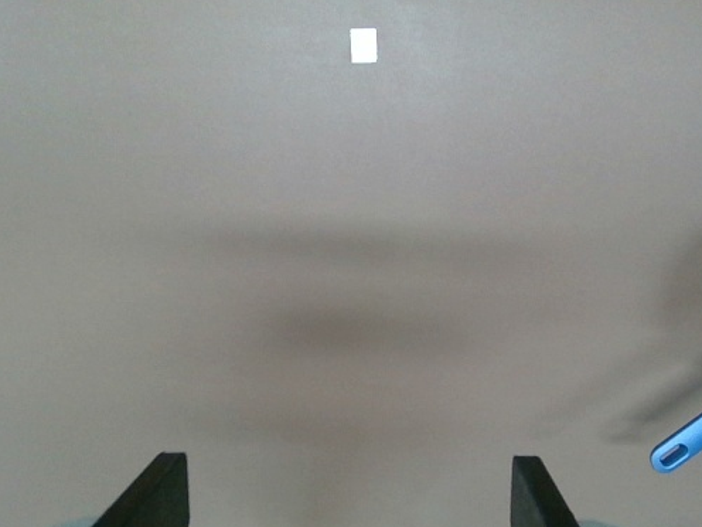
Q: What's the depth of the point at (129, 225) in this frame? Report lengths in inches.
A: 22.7
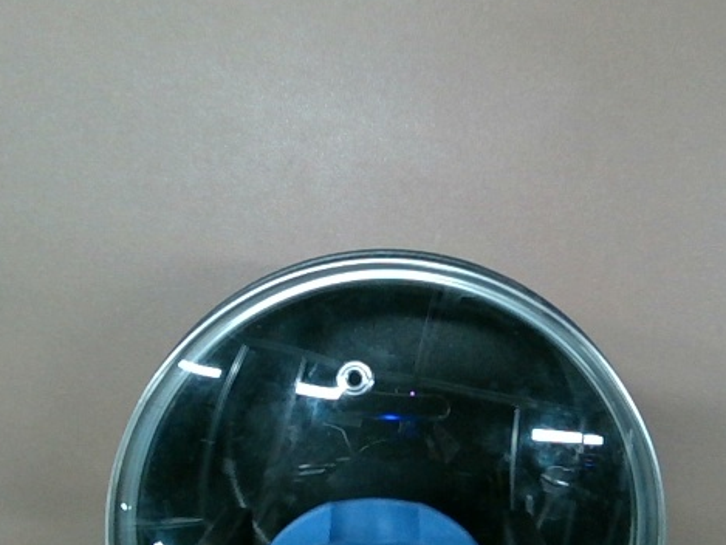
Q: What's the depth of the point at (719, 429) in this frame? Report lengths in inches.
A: 10.1
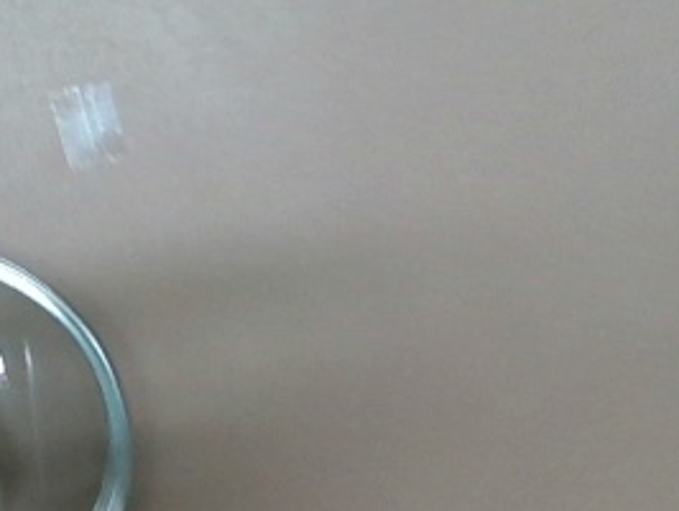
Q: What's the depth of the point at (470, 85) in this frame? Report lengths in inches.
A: 16.8
